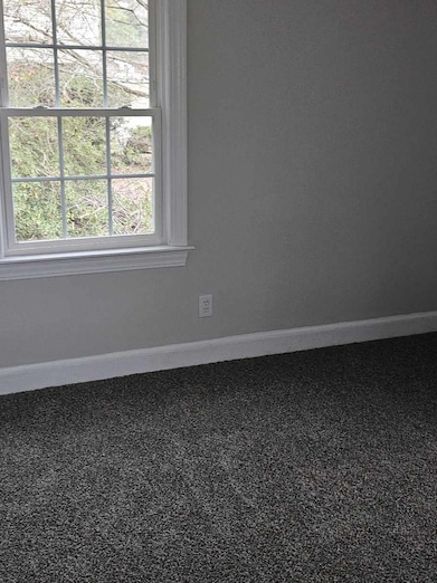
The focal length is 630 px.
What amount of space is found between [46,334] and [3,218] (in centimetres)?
61

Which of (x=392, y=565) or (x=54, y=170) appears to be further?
(x=54, y=170)

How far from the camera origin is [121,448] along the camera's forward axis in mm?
2719

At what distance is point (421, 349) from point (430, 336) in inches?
8.2

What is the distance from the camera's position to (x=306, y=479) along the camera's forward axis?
2.52 m

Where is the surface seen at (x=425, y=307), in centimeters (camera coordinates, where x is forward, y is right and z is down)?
(385, 127, 10)

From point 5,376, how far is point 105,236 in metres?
0.82

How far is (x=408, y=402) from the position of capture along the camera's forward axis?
308cm

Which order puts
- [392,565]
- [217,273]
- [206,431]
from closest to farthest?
1. [392,565]
2. [206,431]
3. [217,273]

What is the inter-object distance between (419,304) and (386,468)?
150cm

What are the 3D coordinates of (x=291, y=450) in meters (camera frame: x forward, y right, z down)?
(2.70, 0.31, 0.66)

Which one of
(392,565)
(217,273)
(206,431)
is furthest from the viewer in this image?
(217,273)

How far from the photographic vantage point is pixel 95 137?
9.75 feet

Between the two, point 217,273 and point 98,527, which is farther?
point 217,273

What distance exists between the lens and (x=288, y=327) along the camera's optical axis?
11.8 feet

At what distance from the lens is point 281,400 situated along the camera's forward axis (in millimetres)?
3094

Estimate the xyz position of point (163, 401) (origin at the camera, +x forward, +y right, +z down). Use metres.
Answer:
(3.08, -0.26, 0.51)

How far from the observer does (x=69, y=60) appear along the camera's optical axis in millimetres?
2824

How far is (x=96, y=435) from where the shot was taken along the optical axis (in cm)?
281

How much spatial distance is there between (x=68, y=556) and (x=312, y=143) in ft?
7.24

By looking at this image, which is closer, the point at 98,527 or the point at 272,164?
the point at 98,527

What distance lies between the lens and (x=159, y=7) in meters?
2.85

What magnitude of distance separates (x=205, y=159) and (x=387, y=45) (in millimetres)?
1173
